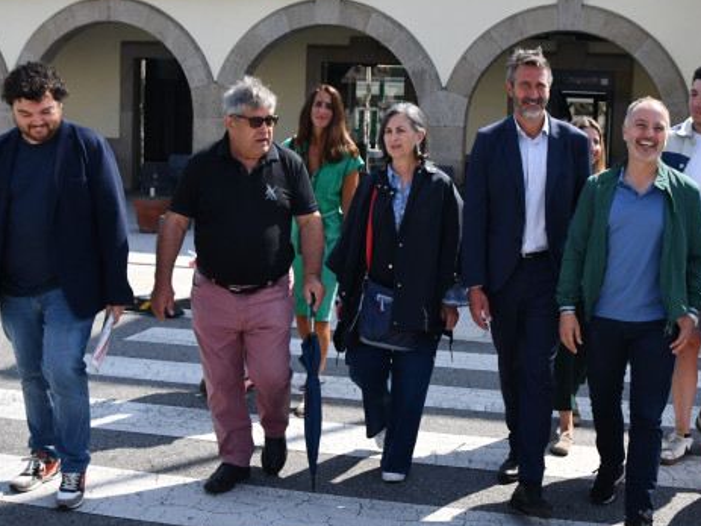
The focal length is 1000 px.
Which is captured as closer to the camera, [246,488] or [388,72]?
[246,488]

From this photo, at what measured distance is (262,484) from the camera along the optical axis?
16.3 feet

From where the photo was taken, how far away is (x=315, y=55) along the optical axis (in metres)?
17.3

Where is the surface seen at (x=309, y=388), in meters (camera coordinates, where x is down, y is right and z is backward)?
(0.60, -0.19, -4.85)

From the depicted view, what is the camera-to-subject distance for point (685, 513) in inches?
183

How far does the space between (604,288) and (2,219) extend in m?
2.68

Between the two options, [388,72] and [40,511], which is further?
[388,72]

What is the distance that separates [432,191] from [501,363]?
0.89 meters

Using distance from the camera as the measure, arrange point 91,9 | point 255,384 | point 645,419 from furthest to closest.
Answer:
point 91,9 > point 255,384 > point 645,419

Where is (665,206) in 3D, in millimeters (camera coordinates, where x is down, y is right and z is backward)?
(-239, 1352, -4222)

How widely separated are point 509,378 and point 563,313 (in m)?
0.53

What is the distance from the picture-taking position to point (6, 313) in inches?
183

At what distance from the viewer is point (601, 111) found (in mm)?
16367

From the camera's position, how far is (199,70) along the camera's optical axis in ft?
49.3

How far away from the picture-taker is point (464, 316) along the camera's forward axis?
957 centimetres

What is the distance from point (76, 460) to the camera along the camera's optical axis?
4.68m

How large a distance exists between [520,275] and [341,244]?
37.1 inches

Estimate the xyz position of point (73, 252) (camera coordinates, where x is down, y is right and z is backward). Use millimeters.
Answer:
(-51, -1221, -4516)

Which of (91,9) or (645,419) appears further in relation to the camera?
(91,9)

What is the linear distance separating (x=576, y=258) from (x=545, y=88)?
2.66ft

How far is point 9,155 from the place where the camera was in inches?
181

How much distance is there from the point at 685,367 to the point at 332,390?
2.35 meters

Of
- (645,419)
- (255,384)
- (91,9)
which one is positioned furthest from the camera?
(91,9)
